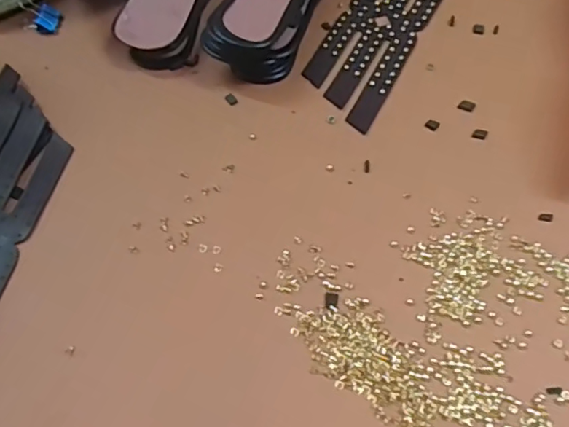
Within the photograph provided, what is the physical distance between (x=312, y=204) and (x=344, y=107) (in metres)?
0.089

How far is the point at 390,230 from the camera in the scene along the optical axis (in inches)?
14.54

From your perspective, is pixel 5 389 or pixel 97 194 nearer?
pixel 5 389

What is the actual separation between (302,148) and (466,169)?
0.116 metres

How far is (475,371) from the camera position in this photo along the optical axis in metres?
0.324

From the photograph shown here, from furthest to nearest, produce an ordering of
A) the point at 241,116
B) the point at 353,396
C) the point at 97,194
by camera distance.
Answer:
1. the point at 241,116
2. the point at 97,194
3. the point at 353,396

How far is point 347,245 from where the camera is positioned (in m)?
0.364

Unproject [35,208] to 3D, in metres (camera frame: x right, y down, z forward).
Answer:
(-0.171, -0.004, 0.374)

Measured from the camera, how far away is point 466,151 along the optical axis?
404 mm

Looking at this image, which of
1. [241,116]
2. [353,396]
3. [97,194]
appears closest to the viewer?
[353,396]

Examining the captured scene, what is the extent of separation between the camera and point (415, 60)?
1.454ft

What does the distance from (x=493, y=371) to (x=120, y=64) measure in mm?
345

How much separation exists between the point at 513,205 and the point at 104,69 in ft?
1.045

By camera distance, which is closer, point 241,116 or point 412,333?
point 412,333

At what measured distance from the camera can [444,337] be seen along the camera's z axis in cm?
33.4

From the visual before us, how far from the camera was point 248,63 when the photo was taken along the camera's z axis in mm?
420

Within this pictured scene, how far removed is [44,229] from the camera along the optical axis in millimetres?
367

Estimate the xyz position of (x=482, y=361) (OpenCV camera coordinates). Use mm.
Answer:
(114, 85, 327)

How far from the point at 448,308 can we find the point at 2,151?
31.9 cm

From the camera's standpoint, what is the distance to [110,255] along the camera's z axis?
356 millimetres

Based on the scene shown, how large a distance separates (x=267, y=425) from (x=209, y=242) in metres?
0.120

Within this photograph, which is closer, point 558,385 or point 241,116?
point 558,385

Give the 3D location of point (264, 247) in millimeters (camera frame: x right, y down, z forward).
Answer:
(-13, 22, 360)
